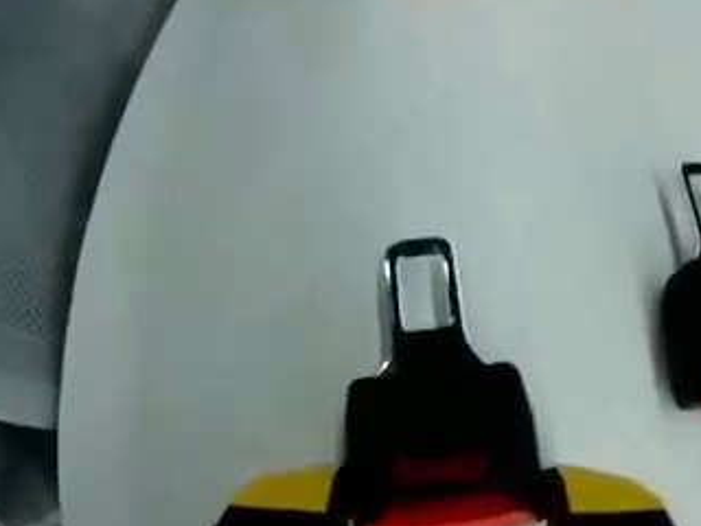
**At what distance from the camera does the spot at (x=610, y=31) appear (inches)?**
Roughly 7.2 in from the viewpoint.

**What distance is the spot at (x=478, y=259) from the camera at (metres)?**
0.149 m, roughly.

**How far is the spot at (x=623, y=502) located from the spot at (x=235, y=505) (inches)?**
Roughly 3.2 in in a straight line.

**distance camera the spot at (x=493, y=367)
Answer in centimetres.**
Estimated at 11.9 cm.

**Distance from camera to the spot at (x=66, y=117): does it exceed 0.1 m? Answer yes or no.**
yes

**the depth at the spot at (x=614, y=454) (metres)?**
I'd say 0.115 m.

